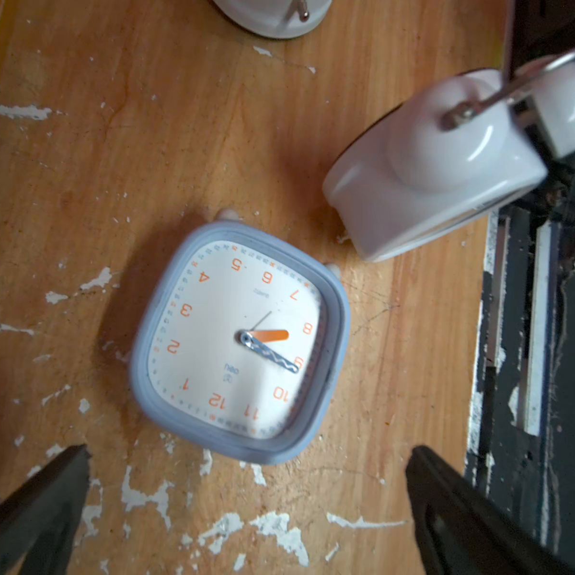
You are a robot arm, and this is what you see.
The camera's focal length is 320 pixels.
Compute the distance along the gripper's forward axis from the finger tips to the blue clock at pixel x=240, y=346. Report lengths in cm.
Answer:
I'd say 6.4 cm.
